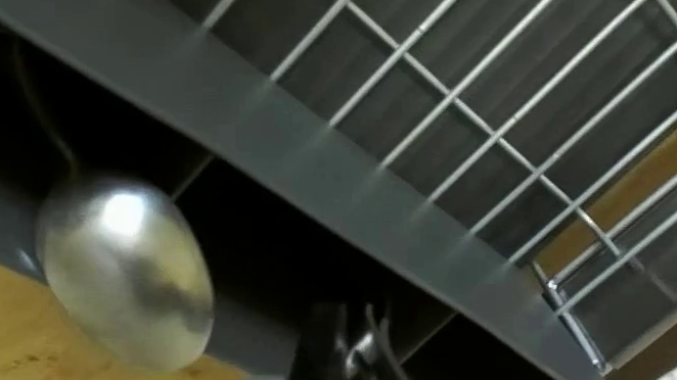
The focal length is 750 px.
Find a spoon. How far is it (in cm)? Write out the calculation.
Location: (129, 277)
Edges: (41, 264), (132, 177)
Apparent size = √((132 - 41)² + (264 - 177)²) = 126 px
True size ≈ 2.9 cm
Distance from the camera = focal length × true size / apparent size = 750 × 2.9 / 126 = 17.3 cm
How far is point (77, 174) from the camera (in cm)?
18.0
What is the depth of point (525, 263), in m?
0.374
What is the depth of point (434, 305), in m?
0.247
